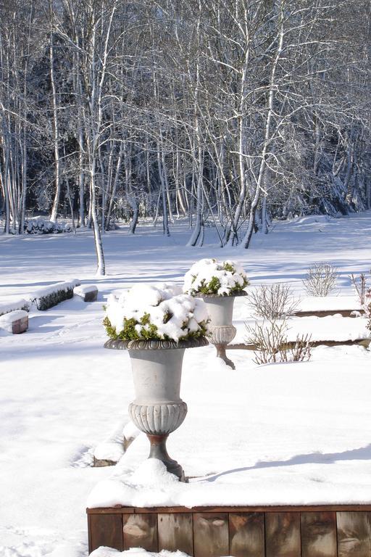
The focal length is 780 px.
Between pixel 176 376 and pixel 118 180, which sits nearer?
pixel 176 376

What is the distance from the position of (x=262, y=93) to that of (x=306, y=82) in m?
3.15

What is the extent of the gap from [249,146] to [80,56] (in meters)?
9.46

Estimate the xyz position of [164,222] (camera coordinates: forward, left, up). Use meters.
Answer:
(33.62, 0.89, 2.43)

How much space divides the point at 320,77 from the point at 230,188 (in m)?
6.59

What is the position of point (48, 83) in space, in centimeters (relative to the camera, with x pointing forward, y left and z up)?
(4166, 737, 1045)

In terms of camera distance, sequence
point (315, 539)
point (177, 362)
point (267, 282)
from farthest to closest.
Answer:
point (267, 282), point (177, 362), point (315, 539)

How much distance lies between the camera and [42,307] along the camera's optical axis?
14281mm

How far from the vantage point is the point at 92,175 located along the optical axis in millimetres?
18922

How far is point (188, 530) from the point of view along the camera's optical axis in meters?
3.97

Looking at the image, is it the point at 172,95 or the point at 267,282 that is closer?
the point at 267,282

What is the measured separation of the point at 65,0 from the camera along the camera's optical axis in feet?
65.2

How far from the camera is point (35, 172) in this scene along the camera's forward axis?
4412 cm

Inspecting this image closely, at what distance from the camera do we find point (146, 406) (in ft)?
14.6

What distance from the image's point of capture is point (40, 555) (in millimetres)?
4113

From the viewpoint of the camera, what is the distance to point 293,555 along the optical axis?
154 inches

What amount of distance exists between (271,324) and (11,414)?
435 centimetres

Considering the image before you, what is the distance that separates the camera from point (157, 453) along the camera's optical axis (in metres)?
4.46

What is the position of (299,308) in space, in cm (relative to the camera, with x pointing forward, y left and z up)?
(1234, -181, -48)

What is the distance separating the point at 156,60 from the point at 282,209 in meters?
16.0

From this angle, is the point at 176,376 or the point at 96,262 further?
the point at 96,262

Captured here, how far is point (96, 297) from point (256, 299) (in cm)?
478

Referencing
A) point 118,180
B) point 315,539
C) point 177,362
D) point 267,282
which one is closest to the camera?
point 315,539
